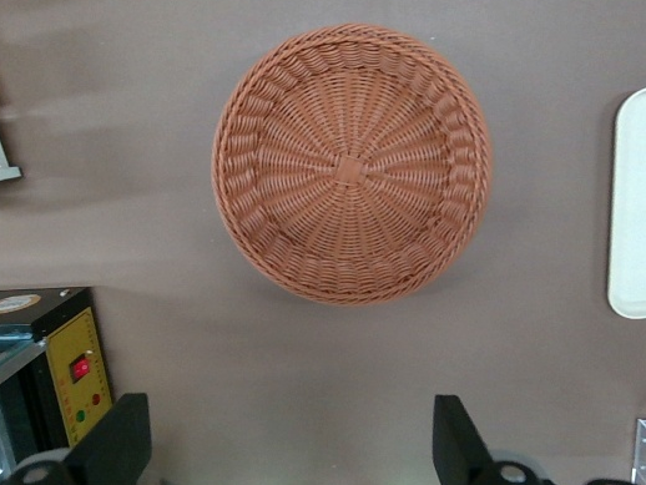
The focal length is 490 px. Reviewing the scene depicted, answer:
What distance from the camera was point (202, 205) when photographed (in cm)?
58.9

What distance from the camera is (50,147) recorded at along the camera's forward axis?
58.8cm

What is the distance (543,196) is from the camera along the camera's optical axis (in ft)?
1.805

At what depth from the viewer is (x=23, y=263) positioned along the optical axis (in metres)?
0.632

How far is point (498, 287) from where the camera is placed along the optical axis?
0.583 m

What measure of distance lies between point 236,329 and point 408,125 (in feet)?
1.092

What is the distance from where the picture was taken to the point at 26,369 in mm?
514

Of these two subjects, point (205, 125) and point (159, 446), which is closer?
point (205, 125)

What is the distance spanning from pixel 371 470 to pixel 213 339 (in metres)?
0.285

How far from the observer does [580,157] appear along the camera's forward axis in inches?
21.09

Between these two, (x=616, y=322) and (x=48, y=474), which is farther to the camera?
(x=616, y=322)

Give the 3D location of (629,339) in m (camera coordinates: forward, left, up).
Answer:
(0.585, -0.378, -0.120)

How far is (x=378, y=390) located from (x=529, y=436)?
8.29 inches

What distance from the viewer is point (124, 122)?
0.572 meters

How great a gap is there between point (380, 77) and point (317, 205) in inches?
6.15

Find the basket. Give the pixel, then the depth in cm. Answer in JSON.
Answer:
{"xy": [351, 163], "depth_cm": 54.7}

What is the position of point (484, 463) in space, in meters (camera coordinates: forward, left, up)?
(0.110, -0.037, -0.051)

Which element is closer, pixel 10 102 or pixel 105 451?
pixel 105 451
